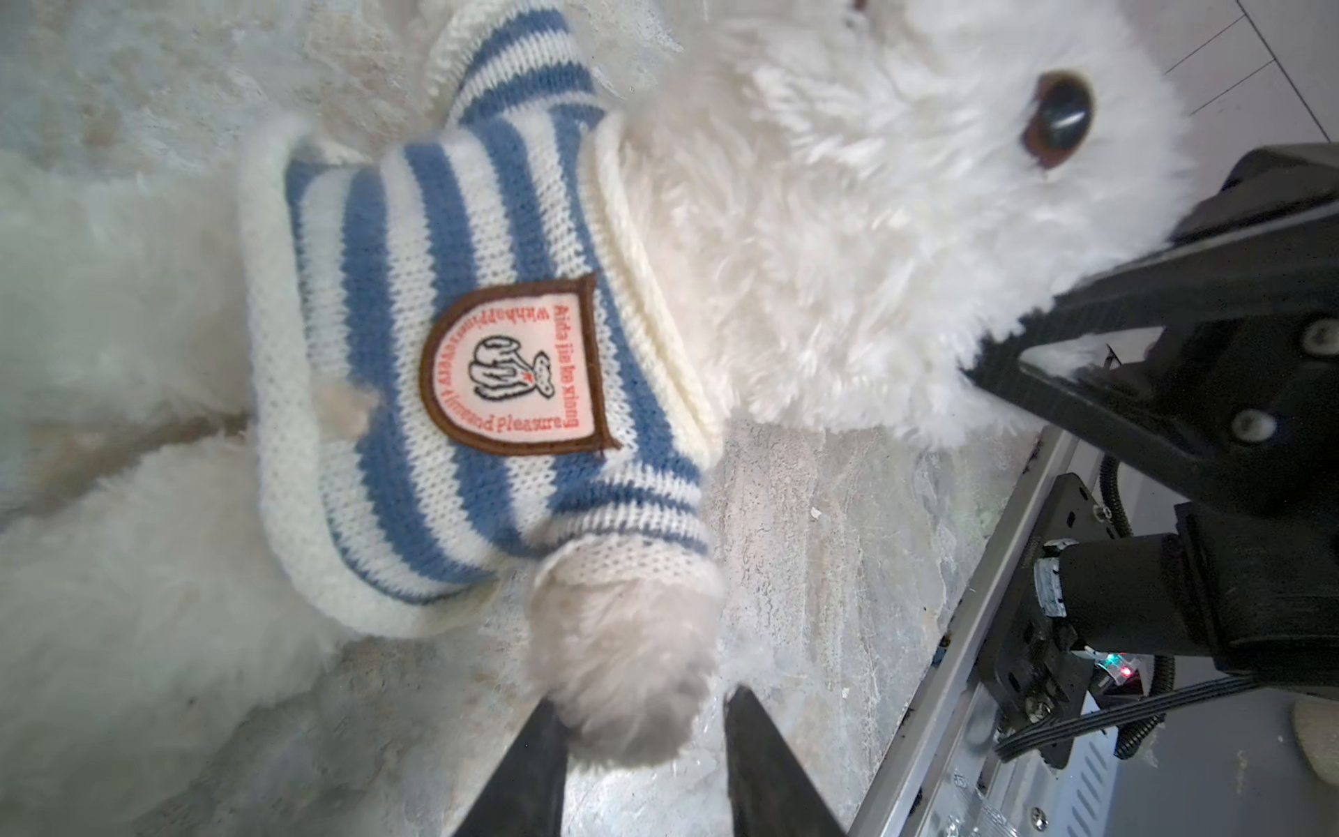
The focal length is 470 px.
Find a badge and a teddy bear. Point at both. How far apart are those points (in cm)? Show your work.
Badge: pixel (509, 373), depth: about 9.5 cm
Teddy bear: pixel (457, 350), depth: about 9.4 cm
Gap across the image: about 1.1 cm
Depth gap = 9.5 - 9.4 = 0.1 cm
Distance = sqrt(gap across the image^2 + depth gap^2) = sqrt(1.1^2 + 0.1^2) = 1.1 cm
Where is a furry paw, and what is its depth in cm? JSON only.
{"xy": [621, 637], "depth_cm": 8.8}
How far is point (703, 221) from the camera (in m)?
0.10
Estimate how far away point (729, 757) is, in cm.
8.9
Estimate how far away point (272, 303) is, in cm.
9.1
